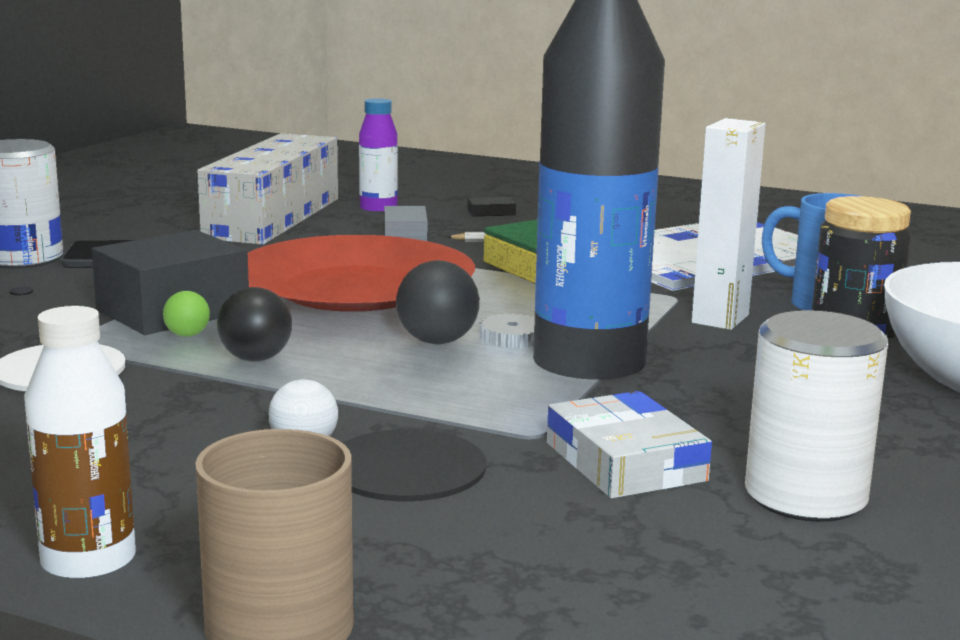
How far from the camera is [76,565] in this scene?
70.9 centimetres

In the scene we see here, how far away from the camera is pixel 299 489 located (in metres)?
0.612

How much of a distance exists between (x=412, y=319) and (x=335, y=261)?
246mm

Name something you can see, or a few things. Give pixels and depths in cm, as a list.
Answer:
- plate (344, 269): 124.6 cm
- ball (254, 324): 98.8 cm

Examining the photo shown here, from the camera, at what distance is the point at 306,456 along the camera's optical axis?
67.7 cm

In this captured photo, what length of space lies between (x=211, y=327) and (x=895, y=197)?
275.9 centimetres

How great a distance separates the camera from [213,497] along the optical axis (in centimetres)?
61.8

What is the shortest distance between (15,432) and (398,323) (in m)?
0.336

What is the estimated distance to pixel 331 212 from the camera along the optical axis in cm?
148.0

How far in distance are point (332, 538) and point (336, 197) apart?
939 mm

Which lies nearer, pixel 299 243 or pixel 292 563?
pixel 292 563

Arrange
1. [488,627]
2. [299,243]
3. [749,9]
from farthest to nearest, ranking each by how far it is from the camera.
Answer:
[749,9] → [299,243] → [488,627]

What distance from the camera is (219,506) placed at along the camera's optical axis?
61.7 centimetres

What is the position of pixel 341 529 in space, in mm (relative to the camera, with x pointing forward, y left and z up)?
(637, 66, -100)

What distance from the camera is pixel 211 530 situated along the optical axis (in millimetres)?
626

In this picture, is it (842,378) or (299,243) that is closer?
(842,378)

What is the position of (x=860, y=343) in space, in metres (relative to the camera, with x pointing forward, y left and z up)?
(0.761, -0.217, -0.013)

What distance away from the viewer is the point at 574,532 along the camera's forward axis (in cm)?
77.1
